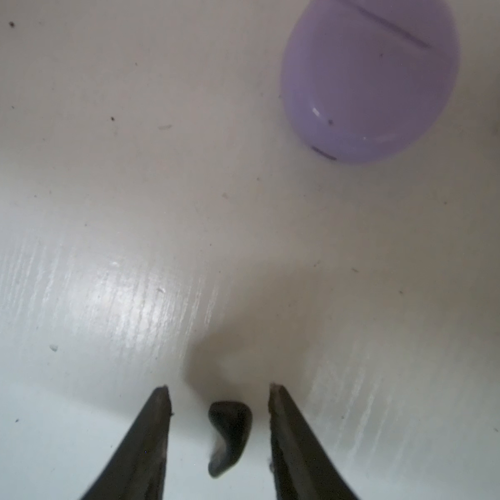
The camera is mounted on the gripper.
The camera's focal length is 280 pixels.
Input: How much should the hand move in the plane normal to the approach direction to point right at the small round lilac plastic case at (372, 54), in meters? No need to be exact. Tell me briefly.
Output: It's 0.04 meters right and 0.10 meters up.
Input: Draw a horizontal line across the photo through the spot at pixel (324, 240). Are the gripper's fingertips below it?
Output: Yes.
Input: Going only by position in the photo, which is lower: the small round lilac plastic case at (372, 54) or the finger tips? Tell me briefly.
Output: In the photo, the finger tips appear lower than the small round lilac plastic case at (372, 54).
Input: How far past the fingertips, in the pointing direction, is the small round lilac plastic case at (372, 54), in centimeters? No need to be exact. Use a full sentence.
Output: Ignoring sideways offset, the small round lilac plastic case at (372, 54) is ahead of the fingertips along the tool axis by 3 centimeters.
